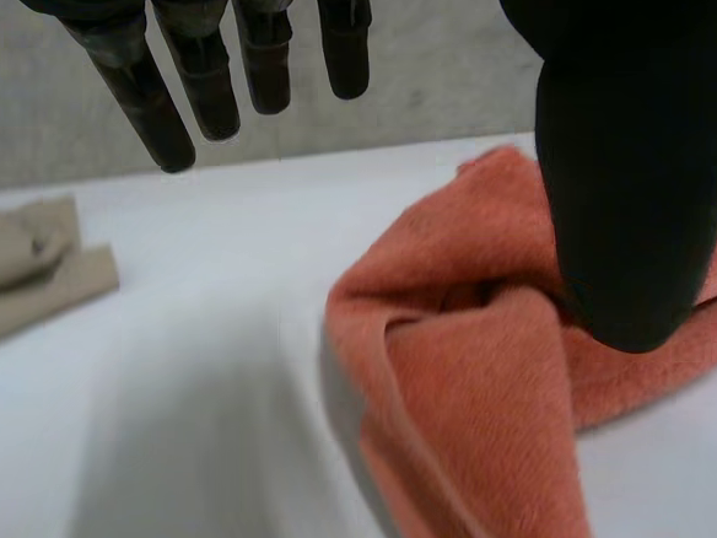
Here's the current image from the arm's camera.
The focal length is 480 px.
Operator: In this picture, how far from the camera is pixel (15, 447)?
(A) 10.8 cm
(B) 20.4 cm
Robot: B
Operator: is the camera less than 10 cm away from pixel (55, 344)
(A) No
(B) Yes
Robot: A
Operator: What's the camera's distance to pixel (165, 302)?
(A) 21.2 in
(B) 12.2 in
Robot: B
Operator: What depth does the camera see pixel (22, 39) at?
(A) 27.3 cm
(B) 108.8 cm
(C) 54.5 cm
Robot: C
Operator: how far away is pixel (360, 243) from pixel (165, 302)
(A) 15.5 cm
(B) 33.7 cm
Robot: A
